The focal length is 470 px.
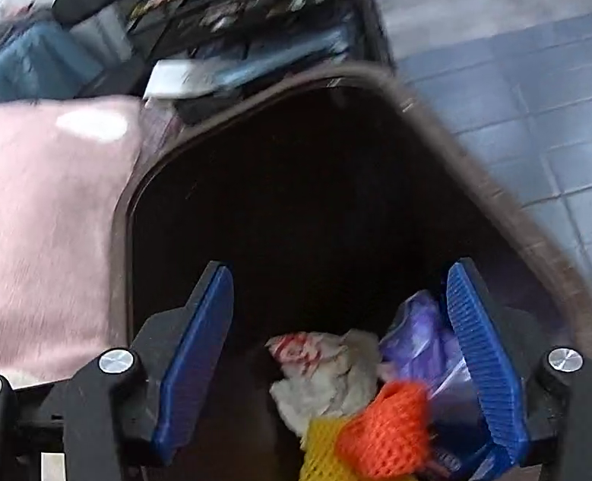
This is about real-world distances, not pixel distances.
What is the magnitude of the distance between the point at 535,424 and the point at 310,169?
1.027ft

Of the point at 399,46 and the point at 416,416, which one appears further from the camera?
the point at 399,46

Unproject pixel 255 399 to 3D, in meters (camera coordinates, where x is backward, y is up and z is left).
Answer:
(-0.371, -0.132, 0.035)

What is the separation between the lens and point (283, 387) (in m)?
0.39

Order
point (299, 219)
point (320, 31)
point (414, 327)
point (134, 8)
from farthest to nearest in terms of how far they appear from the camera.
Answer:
point (320, 31) → point (134, 8) → point (414, 327) → point (299, 219)

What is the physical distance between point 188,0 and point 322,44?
0.23 meters

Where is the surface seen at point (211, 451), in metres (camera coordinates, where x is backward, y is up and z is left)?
(-0.273, -0.135, 0.055)

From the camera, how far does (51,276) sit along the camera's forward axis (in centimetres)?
24.3

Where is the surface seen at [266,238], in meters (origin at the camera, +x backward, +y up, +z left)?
(-0.399, 0.001, 0.025)

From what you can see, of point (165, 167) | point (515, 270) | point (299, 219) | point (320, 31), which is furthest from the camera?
point (320, 31)

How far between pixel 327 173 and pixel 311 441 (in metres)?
0.21

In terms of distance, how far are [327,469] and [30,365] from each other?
0.23 meters

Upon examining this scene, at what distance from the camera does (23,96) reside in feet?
3.27

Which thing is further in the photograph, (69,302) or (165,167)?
(165,167)

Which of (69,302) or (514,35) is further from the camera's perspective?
(514,35)

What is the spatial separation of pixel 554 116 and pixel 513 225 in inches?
43.48

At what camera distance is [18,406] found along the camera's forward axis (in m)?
0.07

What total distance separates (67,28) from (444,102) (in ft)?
3.82

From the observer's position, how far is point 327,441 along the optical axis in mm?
344

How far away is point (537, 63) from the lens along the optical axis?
123.8 centimetres

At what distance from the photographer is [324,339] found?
1.484 feet

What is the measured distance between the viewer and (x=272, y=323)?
0.44m

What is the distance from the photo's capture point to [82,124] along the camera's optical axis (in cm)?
37.4
